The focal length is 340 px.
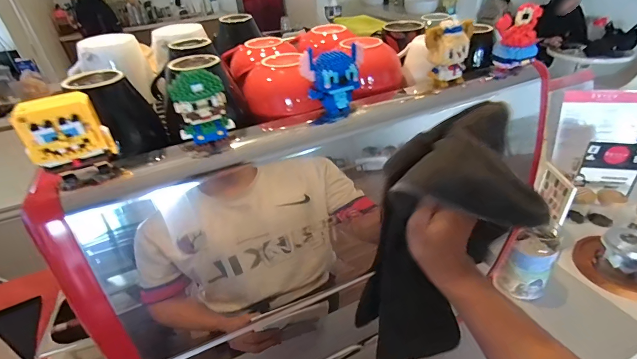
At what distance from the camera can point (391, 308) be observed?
1.401 ft

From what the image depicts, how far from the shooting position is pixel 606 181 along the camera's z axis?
38.96 inches

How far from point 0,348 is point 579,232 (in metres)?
1.313

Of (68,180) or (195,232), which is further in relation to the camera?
(195,232)

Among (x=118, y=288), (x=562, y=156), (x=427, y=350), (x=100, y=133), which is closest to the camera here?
(x=100, y=133)

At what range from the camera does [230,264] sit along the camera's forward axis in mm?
668

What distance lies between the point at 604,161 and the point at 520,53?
2.843ft

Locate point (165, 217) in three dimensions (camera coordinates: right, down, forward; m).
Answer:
(-0.274, 0.068, 0.614)

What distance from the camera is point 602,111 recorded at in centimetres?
103.1

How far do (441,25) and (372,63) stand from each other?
77 millimetres

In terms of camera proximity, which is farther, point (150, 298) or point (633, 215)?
point (633, 215)

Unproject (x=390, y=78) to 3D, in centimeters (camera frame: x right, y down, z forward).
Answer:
(8.1, -11.4, 38.7)

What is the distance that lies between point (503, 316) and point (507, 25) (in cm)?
30.2

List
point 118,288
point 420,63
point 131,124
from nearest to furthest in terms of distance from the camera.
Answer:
point 131,124
point 420,63
point 118,288

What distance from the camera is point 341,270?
0.955 m

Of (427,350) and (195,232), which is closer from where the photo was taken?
(427,350)

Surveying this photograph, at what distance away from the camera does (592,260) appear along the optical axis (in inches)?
32.58

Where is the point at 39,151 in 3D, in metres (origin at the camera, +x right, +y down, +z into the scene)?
(-0.189, -0.019, 0.232)

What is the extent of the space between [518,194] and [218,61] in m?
0.301

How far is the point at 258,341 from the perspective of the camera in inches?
21.47

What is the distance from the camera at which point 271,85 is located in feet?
1.148

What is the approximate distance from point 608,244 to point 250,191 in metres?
0.799

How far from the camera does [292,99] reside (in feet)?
1.144
